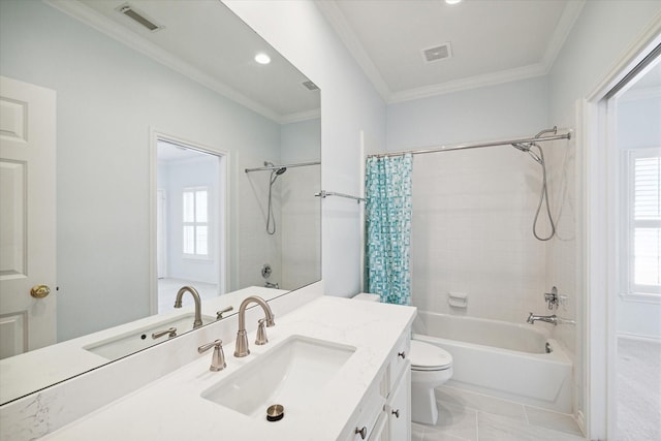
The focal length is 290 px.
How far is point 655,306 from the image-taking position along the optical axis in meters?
2.48

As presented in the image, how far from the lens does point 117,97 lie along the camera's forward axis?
77 cm

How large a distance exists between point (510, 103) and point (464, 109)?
39 centimetres

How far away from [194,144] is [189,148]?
0.03 m

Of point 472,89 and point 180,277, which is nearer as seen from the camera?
point 180,277

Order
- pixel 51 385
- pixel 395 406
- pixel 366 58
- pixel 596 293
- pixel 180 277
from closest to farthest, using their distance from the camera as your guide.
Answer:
pixel 51 385
pixel 180 277
pixel 395 406
pixel 596 293
pixel 366 58

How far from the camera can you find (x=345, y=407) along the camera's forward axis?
0.71 metres

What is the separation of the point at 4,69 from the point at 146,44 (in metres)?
0.36

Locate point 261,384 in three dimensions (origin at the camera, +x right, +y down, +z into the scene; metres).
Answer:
(-0.23, 0.56, 0.98)

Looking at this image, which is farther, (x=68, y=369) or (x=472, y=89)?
(x=472, y=89)

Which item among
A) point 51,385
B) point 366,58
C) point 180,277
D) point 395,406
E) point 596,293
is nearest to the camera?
point 51,385

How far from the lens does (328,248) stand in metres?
1.92

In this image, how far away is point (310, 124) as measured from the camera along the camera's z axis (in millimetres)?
1673

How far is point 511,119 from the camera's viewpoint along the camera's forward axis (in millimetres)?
2693

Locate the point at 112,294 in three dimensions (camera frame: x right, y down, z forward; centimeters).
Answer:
(-59, 20, 78)

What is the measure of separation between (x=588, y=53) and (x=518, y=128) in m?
1.01

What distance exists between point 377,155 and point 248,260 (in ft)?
5.46

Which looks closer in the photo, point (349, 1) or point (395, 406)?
point (395, 406)

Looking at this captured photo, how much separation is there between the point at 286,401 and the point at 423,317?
7.40ft

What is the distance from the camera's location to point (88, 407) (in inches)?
26.6

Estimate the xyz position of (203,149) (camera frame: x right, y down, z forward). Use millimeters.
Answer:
(-454, -255, 1029)

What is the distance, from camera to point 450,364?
1.91 metres

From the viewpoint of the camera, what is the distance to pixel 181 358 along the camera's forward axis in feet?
2.99
